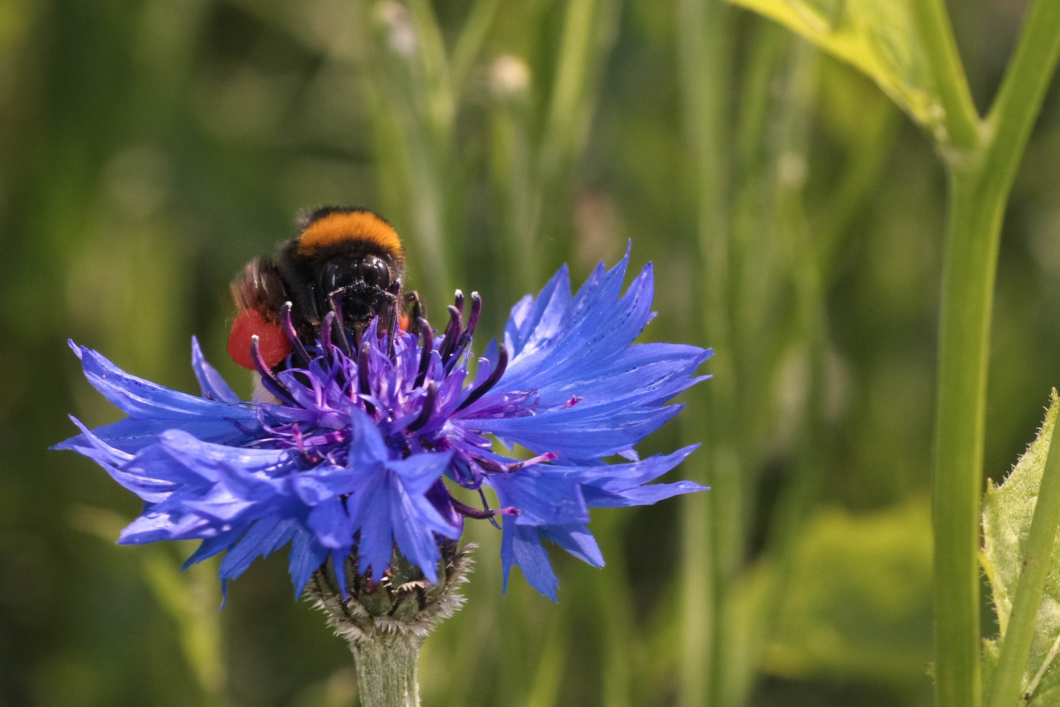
How wide must the gripper open to fit around the blue petal at pixel <585, 370>? (Unit: millimeters) No need to be exact. 11 millimeters
If I drew a straight line from the blue cornflower at pixel <407, 440> to the blue petal at pixel <585, 370>, how long would it be? (Unit: millimeters) No need to be exact. 12 millimeters
Let me know the depth of the bumblebee. (Unit: millimeters) No need to be exact. 107 millimeters
Can I get the width of the bumblebee? (Unit: millimeters) No need to be exact. 8 millimeters
